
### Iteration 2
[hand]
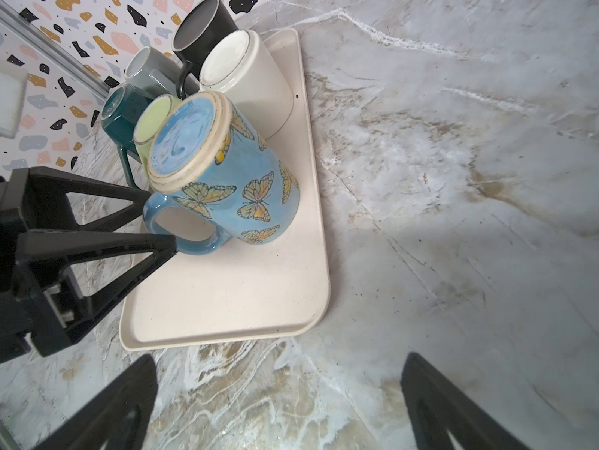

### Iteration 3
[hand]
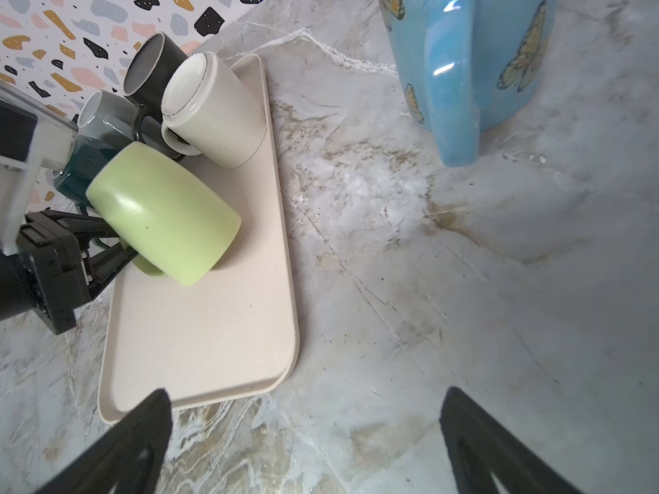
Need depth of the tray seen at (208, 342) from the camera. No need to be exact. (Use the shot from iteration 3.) The tray seen at (208, 342) lies at roughly 10 inches from the camera.
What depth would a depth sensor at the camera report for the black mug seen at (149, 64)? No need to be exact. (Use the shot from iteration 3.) The camera sees the black mug seen at (149, 64) at a depth of 11 inches.
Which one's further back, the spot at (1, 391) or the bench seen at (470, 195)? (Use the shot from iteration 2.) Of the spot at (1, 391) and the bench seen at (470, 195), the one with the larger depth is the spot at (1, 391).
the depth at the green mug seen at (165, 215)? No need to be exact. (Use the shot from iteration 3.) From the lens, the green mug seen at (165, 215) is about 9 inches away.
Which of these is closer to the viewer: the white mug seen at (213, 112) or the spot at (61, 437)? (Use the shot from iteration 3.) Between the white mug seen at (213, 112) and the spot at (61, 437), the lens is nearest to the white mug seen at (213, 112).
